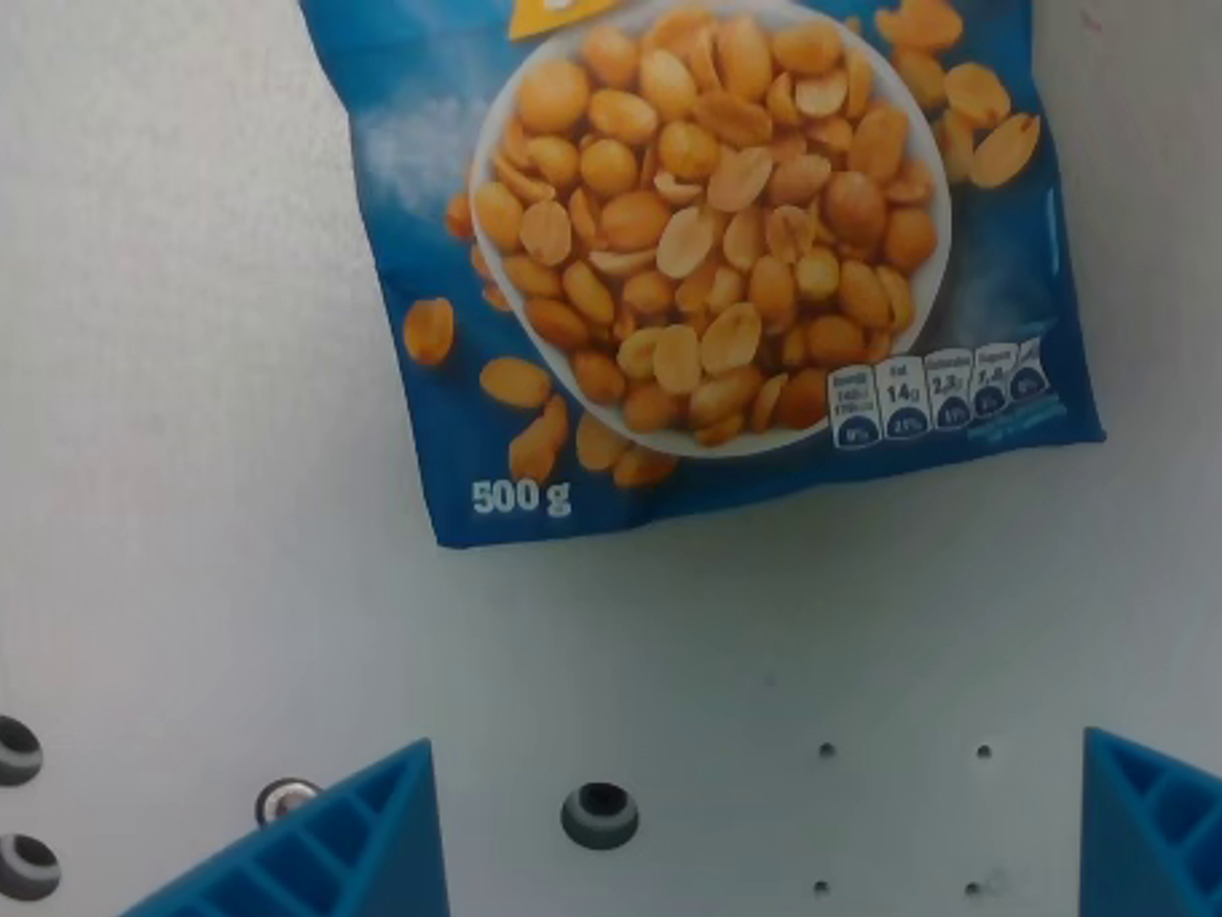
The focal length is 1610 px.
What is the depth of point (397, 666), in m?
0.363
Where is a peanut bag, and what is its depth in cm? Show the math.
Pixel: (716, 253)
Endpoints: (382, 277), (1057, 167)
Apparent span = sqrt((1057 - 382)^2 + (277 - 167)^2) = 684 px
Real span ≈ 12.9 cm
Distance from the camera = focal length * real span / apparent span = 1610 * 12.9 / 684 = 30.4 cm
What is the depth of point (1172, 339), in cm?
33.3
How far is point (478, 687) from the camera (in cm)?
36.6
